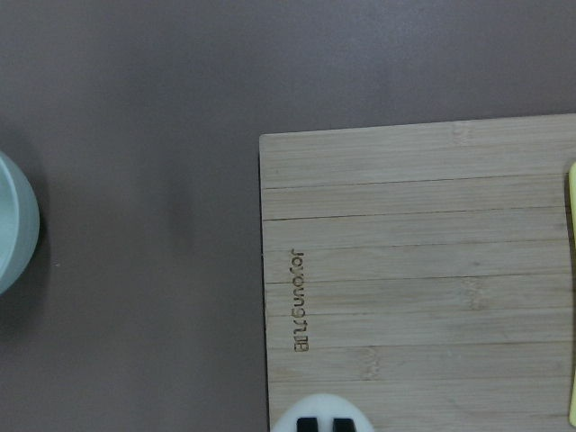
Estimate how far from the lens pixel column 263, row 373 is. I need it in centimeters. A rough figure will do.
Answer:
30
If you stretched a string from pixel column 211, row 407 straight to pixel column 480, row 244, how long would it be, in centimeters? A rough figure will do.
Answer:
22
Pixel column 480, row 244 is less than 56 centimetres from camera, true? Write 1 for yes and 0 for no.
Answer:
1
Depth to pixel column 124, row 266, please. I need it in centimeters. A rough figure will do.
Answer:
32
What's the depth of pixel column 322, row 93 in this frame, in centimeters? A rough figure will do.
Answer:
32
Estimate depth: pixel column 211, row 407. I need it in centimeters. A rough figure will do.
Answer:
30
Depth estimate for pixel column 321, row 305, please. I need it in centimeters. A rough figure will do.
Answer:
29
